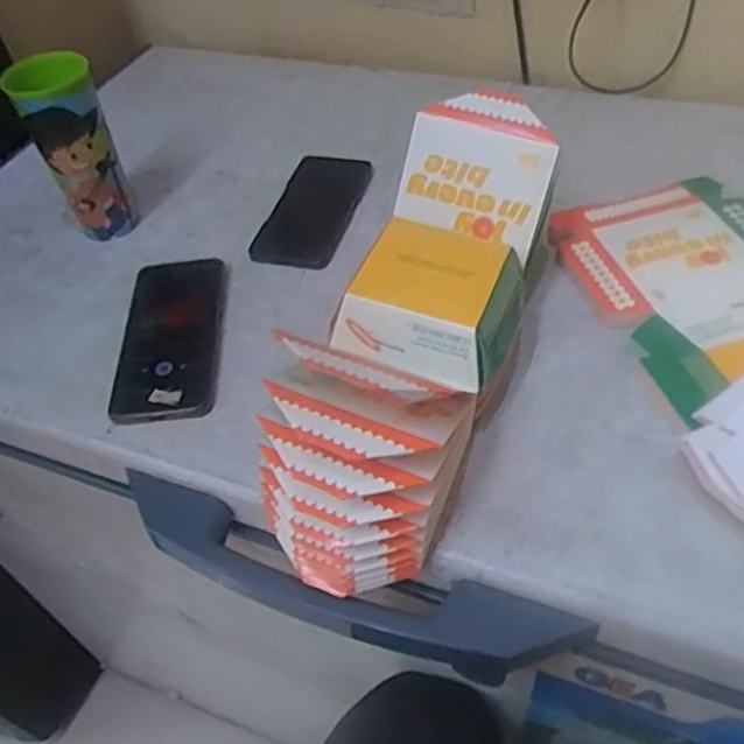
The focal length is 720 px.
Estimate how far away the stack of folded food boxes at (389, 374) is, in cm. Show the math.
Edge pixels: (519, 101), (300, 578)
Physical span ≈ 35.5 cm
Span in the image = √((519 - 300)² + (578 - 101)²) = 525 px
Depth = focal length · physical span / span in the image = 720 · 35.5 / 525 = 48.7 cm
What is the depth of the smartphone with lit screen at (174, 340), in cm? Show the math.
Edge pixels: (177, 262), (160, 421)
Physical span ≈ 13.2 cm
Span in the image = √((177 - 160)² + (421 - 262)²) = 160 px
Depth = focal length · physical span / span in the image = 720 · 13.2 / 160 = 59.4 cm
